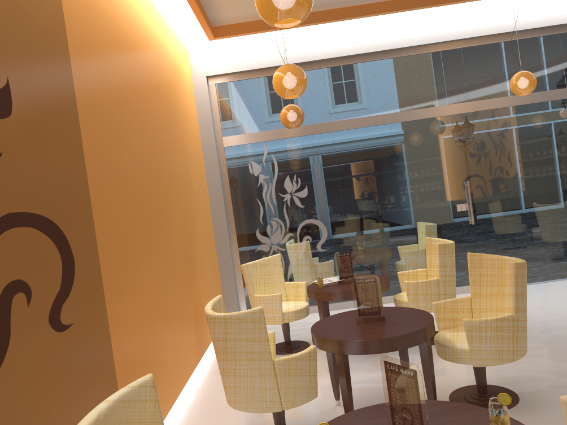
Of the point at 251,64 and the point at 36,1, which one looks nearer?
the point at 36,1

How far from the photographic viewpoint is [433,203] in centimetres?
701

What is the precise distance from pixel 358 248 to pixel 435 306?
125 inches

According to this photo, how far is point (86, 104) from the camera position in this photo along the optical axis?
3139mm

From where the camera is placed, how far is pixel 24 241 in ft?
7.30

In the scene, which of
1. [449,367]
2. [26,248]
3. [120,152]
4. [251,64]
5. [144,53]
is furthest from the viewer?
[251,64]

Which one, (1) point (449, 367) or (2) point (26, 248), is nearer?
(2) point (26, 248)

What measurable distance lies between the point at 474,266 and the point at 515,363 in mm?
1012

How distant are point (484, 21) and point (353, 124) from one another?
7.39 ft

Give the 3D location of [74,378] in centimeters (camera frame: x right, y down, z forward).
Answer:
(-105, 83, 251)

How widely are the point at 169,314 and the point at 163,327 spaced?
0.76ft

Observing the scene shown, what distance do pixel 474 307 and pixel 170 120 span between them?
138 inches

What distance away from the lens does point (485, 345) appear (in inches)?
130

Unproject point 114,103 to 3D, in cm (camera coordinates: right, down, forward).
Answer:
(-123, -80, 365)

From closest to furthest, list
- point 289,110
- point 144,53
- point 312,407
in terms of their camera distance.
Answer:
point 312,407
point 144,53
point 289,110

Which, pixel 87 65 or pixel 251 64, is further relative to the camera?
pixel 251 64

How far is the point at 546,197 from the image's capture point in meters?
6.96

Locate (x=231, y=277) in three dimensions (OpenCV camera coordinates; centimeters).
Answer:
(-73, 92, 703)

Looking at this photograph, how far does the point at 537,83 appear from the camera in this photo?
6.93 metres

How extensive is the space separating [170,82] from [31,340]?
3.99 m

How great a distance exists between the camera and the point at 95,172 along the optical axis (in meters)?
3.12

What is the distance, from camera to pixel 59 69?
2.81 metres

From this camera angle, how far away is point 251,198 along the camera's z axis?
708 centimetres
